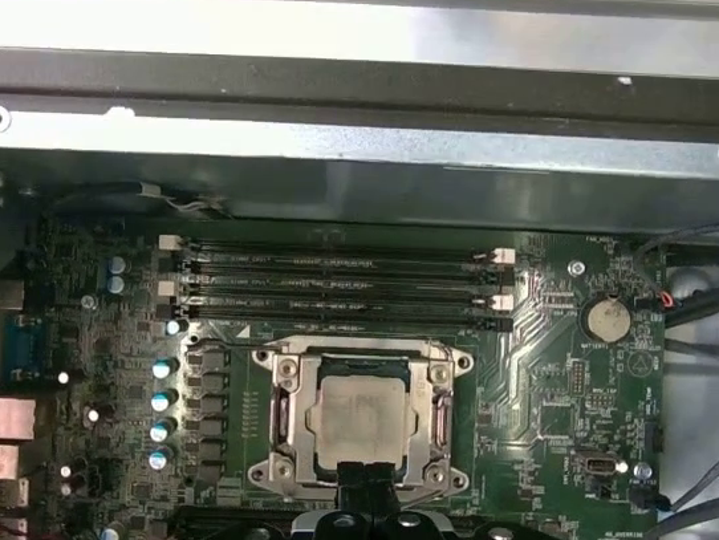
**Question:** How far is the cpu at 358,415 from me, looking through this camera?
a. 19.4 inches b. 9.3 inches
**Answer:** b

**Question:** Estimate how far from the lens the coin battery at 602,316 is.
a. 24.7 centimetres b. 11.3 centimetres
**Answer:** a

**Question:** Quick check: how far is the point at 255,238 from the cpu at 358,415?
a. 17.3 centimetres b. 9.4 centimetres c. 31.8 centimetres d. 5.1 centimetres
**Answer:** b

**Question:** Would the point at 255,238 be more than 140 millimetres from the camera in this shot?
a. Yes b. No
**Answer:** a

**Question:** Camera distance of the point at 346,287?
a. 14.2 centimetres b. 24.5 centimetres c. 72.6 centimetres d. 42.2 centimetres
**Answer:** b

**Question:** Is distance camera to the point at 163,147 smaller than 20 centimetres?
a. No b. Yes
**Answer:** b

